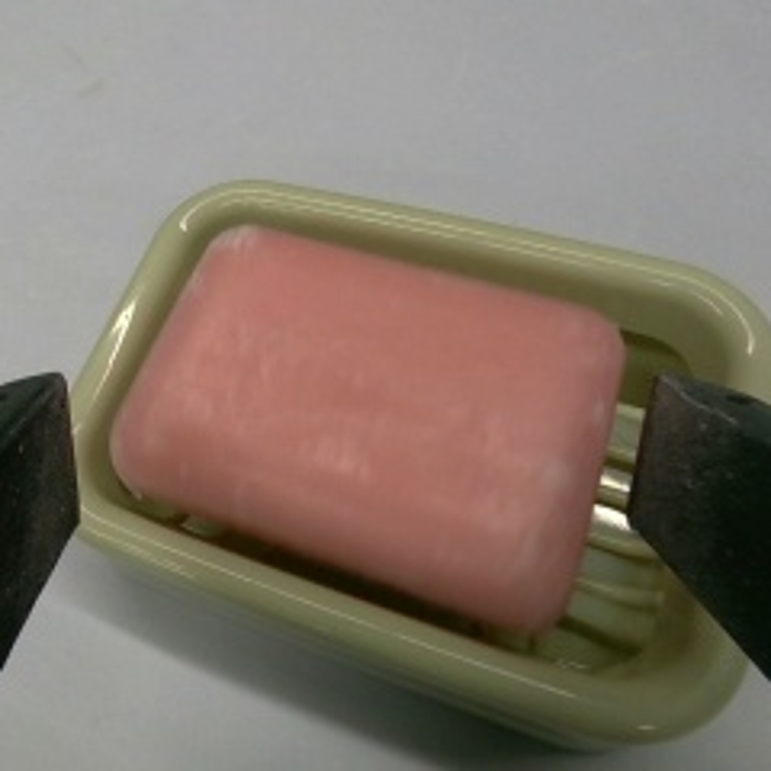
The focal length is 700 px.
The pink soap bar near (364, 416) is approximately 5 cm in width.
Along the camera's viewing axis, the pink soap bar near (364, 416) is 11 cm out.
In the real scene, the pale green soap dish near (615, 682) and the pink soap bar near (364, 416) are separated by 5 cm, point to point.
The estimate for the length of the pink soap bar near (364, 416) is 8 cm.
